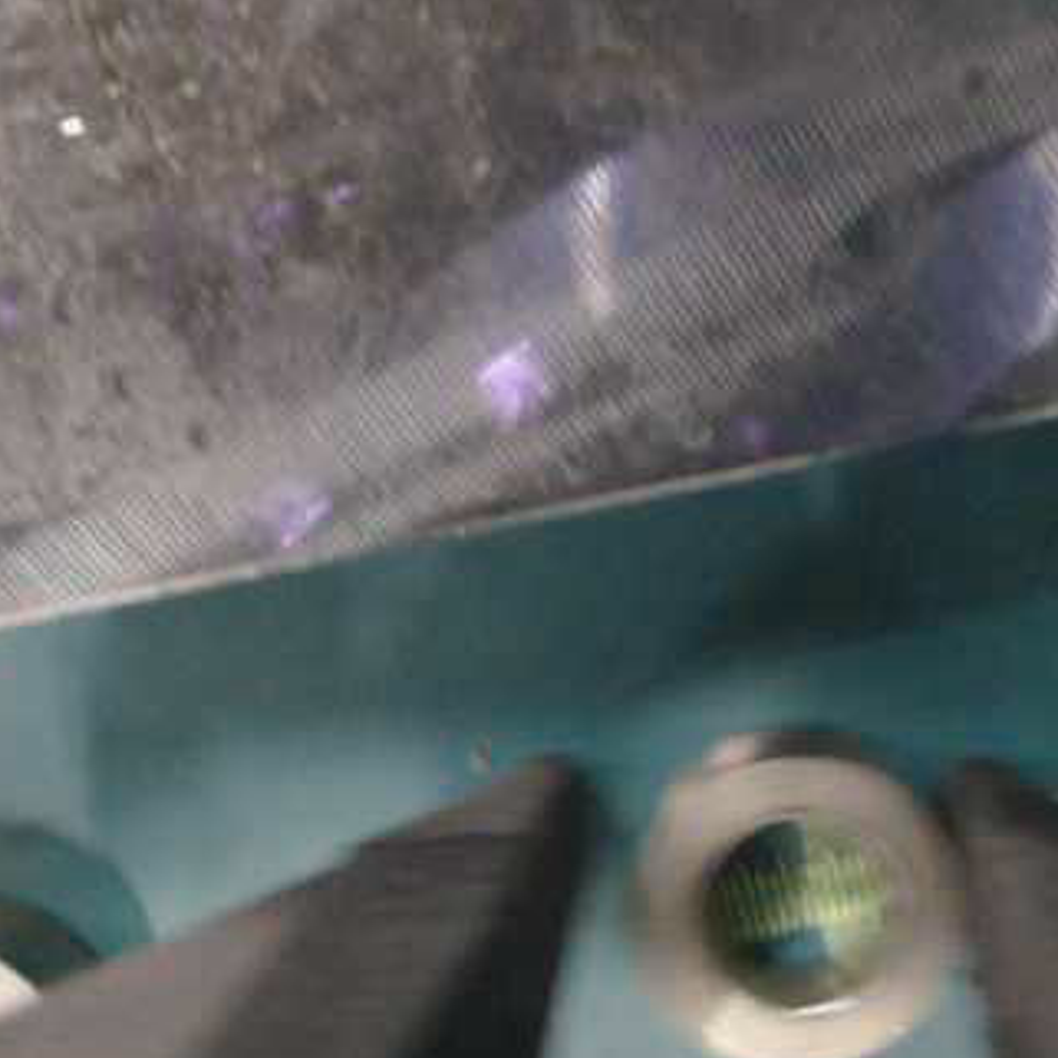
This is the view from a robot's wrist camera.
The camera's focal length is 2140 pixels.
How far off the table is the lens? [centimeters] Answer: 16.2 centimetres
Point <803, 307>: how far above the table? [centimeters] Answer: 2.4 centimetres
